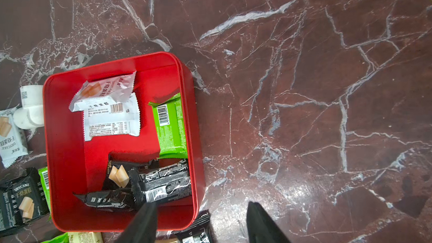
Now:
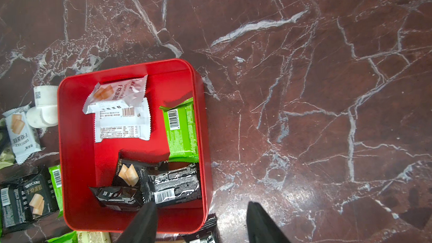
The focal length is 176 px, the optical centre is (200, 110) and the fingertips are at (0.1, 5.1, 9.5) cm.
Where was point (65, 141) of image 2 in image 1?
[52, 140]
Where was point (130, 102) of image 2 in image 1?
[117, 98]
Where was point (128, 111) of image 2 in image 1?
[116, 107]
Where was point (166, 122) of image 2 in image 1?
[156, 118]
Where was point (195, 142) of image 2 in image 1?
[185, 137]
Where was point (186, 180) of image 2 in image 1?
[178, 177]
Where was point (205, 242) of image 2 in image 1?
[198, 239]
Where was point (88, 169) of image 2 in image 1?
[78, 168]
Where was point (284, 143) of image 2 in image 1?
[275, 135]
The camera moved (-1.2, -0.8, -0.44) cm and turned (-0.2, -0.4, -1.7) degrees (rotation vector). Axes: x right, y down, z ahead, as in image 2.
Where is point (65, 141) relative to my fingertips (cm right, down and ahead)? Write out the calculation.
Match in image 1: (52, 140)
Lens distortion: small, but non-square pixels can throw off triangulation
Estimated depth ≈ 23.4 cm
Right of the camera ≈ -18.1 cm
Down from the camera ≈ 3.8 cm
Offset = (right, down, depth) - fingertips = (-18.1, 3.8, 23.4) - (0.1, 5.1, 9.5) = (-18.2, -1.3, 13.9) cm
Would closing now pinch that exact spot? no
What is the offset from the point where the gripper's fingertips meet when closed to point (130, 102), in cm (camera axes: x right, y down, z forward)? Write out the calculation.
Match in image 1: (117, 98)
Lens distortion: small
Without the rotation = (117, 98) rotated by (0.2, 0.4, 1.7) degrees = (119, 95)
Parallax in x = 119 - 130 = -11 px
Pixels from centre = 119 - 200 = -81 px
Depth = (focal length * move right - pixels from centre * move ahead) / parallax = (176 * (-1.2) - (-81) * (-0.44)) / (-11) = (-211.2 - 35.64) / (-11) = -246.84 / (-11) = 22.4 cm
Right of the camera = (x - centre x) * depth / focal length = (130 - 200) * 22.4 / 176 = -8.9 cm
Down from the camera = (y - centre y) * depth / focal length = (102 - 110) * 22.4 / 176 = -1.0 cm
Offset = (right, down, depth) - fingertips = (-8.9, -1.0, 22.4) - (0.1, 5.1, 9.5) = (-9.0, -6.1, 12.9) cm
Would closing now pinch that exact spot? no
